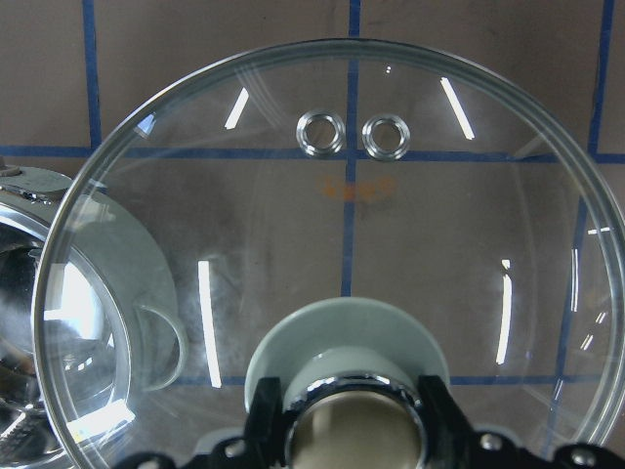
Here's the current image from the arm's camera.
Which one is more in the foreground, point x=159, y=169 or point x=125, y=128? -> Point x=125, y=128.
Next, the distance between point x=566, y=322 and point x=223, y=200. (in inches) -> 15.7 inches.
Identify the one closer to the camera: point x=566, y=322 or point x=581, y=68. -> Point x=581, y=68.
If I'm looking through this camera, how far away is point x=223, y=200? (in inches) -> 18.2 inches.
